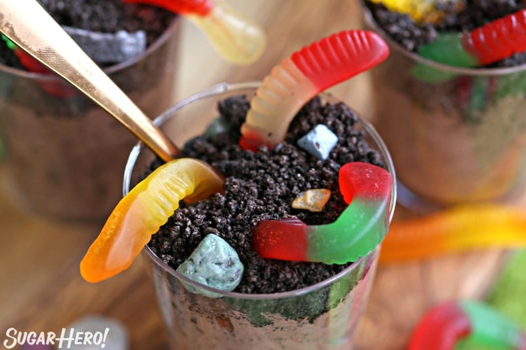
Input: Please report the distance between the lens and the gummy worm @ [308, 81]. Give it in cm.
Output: About 26.7 cm.
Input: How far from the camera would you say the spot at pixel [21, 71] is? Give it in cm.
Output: 29.9 cm from the camera.
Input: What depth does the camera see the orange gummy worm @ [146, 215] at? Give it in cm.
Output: Maybe 24.1 cm.
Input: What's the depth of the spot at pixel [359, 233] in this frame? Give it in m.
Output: Somewhere near 0.238 m.
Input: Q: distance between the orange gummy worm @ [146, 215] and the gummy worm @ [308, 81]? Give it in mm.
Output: Somewhere around 58 mm.
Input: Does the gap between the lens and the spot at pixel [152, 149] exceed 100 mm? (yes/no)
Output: yes
